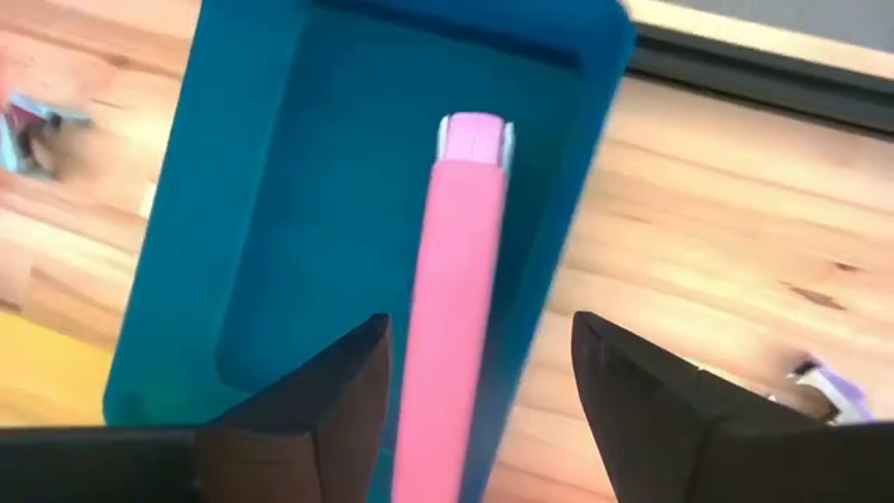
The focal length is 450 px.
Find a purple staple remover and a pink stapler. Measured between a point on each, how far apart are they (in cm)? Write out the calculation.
Purple staple remover: pixel (815, 376), depth ≈ 21.3 cm
Pink stapler: pixel (477, 137), depth ≈ 20.6 cm
Offset in the image plane ≈ 19.6 cm
Depth offset = 21.3 - 20.6 = 0.7 cm
Straight-line distance = √(offset in the image plane² + depth offset²) = √(19.6² + 0.7²) = 19.6 cm
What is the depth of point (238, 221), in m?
0.266
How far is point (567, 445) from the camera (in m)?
0.251
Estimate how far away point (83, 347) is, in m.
0.296
